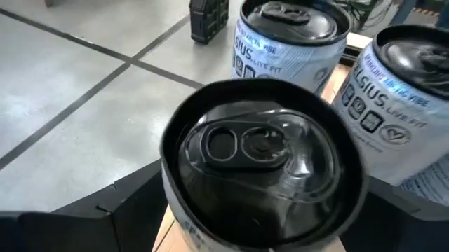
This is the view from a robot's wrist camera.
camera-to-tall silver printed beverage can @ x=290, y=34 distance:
0.103 meters
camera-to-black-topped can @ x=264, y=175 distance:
0.069 meters
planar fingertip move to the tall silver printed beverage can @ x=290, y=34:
right: 0.019 meters, up: 0.060 meters
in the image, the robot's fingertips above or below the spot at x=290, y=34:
below
